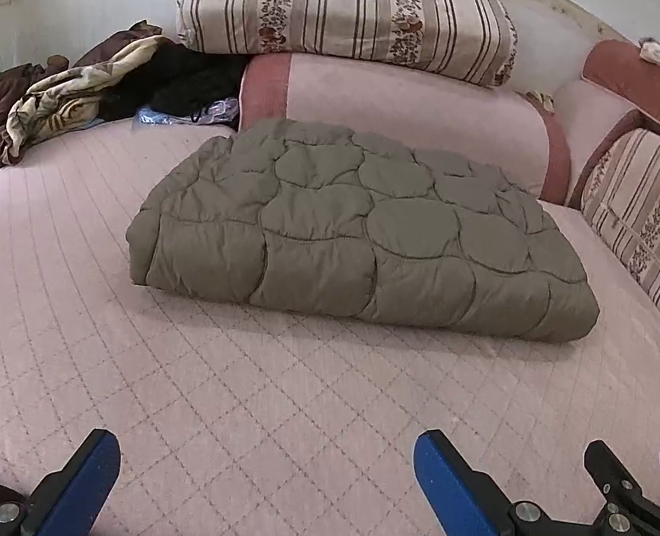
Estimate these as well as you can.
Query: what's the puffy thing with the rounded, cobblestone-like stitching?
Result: It's a folded quilted item, like a blanket or comforter.
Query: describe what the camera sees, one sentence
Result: A folded grayish-green quilted item lies on a pink diamond-stitched surface, with cushions and a pile of dark clothes or fabric behind it and gripper parts along the bottom edge.
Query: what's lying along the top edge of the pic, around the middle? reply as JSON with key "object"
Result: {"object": "striped cushion"}
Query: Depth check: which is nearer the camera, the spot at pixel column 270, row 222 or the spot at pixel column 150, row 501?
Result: spot at pixel column 150, row 501
